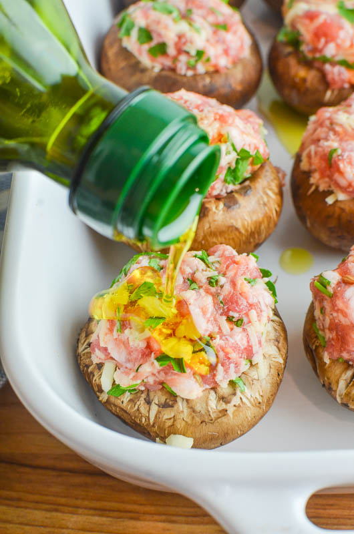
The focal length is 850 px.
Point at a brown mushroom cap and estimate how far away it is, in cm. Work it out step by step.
Location: (203, 410)
Edges: (101, 400), (275, 394)
Apparent size = √((275 - 101)² + (400 - 394)²) = 174 px
Real size ≈ 4.5 cm
Depth = focal length · real size / apparent size = 850 · 4.5 / 174 = 22.0 cm
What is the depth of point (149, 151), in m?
0.169
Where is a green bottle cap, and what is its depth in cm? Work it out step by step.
Location: (144, 171)
Edges: (109, 237), (179, 106)
Apparent size = √((179 - 109)² + (237 - 106)²) = 149 px
Real size ≈ 3.0 cm
Depth = focal length · real size / apparent size = 850 · 3.0 / 149 = 17.1 cm
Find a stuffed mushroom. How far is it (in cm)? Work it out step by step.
Location: (188, 347)
Edges: (81, 367), (284, 329)
Apparent size = √((284 - 81)² + (367 - 329)²) = 207 px
Real size ≈ 5.3 cm
Depth = focal length · real size / apparent size = 850 · 5.3 / 207 = 21.8 cm
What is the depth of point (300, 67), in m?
0.299
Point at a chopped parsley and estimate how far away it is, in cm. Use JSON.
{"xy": [122, 390], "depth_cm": 21.9}
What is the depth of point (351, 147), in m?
0.252
